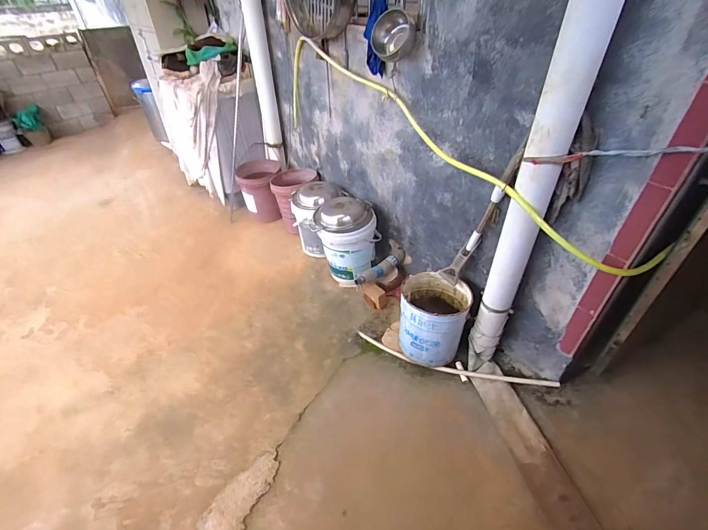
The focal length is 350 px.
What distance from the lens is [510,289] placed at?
1.345 meters

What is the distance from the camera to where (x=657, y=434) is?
1399 mm

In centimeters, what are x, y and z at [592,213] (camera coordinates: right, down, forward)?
(72.4, -15.8, 106.3)

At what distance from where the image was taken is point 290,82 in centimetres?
206.7

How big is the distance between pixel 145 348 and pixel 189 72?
5.916ft

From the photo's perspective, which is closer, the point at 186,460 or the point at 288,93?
the point at 186,460

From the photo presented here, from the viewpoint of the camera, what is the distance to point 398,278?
1965 mm

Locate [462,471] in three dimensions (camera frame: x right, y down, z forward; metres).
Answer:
(0.393, 0.750, 1.270)

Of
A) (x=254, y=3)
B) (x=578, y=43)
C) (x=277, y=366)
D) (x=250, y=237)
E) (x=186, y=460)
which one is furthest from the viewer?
(x=250, y=237)

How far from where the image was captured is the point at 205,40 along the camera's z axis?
2.237m

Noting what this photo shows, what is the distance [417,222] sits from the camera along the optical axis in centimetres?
173.7

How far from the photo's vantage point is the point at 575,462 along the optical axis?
139.1cm

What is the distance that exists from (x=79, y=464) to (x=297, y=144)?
1.997 metres

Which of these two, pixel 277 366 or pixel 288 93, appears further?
pixel 288 93

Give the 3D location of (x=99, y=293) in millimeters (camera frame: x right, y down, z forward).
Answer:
(-1570, 174, 2160)

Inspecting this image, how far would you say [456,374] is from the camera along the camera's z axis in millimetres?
1618

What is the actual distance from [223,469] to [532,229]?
140.5cm

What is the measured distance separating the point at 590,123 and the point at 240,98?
2.023 m

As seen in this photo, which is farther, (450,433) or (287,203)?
(287,203)

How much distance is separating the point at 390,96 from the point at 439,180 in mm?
407

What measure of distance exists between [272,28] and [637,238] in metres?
2.039

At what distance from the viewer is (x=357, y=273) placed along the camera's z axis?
1.921m

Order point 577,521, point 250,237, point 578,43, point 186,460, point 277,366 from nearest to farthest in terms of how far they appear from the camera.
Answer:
1. point 578,43
2. point 577,521
3. point 186,460
4. point 277,366
5. point 250,237
